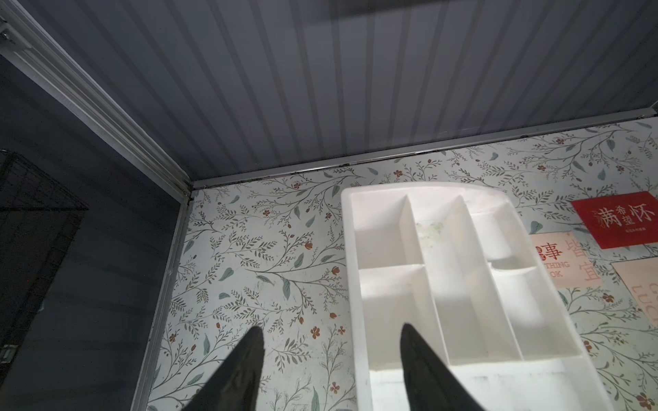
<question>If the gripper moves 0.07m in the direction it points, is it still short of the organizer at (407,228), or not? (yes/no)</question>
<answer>Yes</answer>
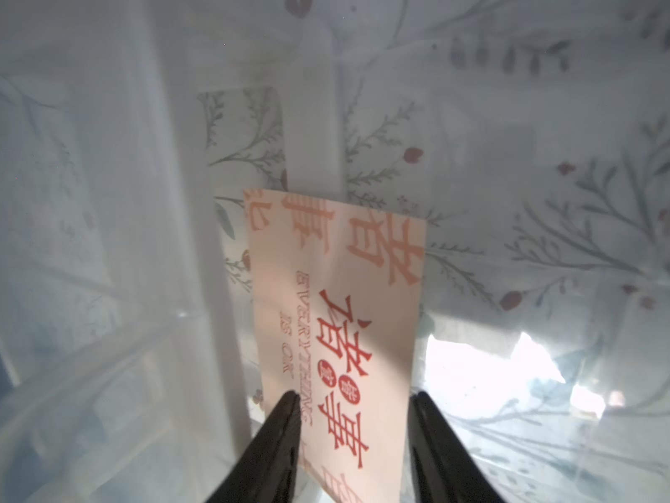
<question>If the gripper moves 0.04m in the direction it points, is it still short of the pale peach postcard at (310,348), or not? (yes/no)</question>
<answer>No</answer>
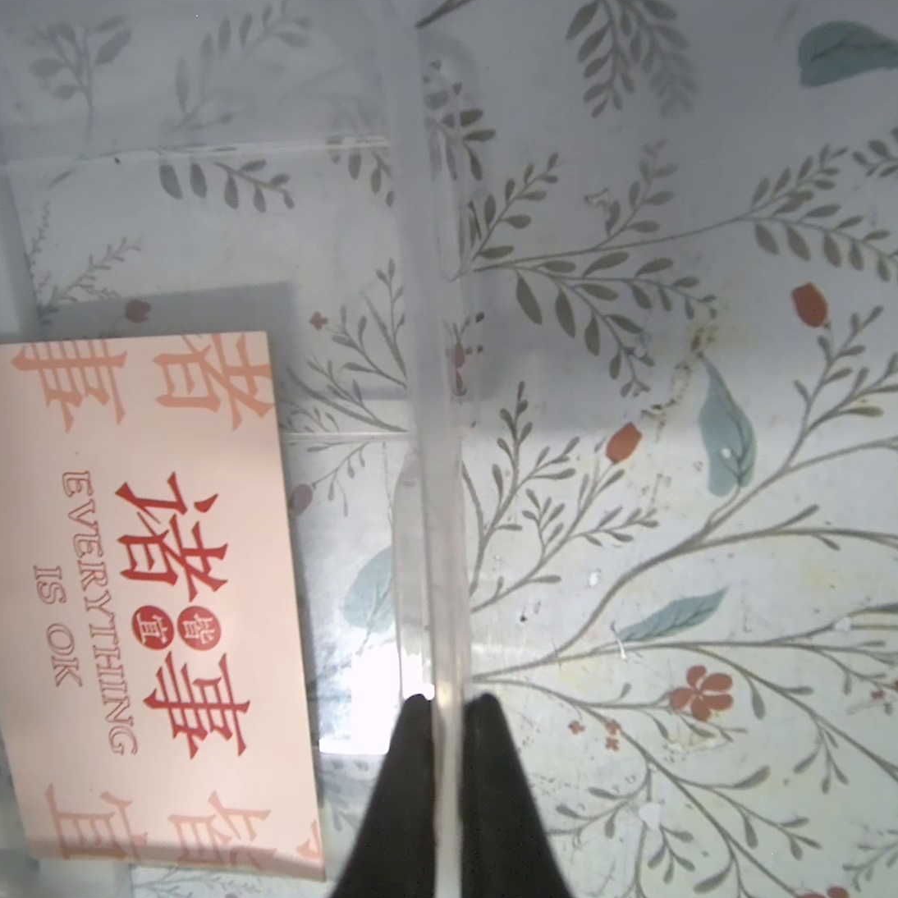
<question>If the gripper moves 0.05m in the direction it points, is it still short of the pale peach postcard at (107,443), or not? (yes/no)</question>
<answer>Yes</answer>
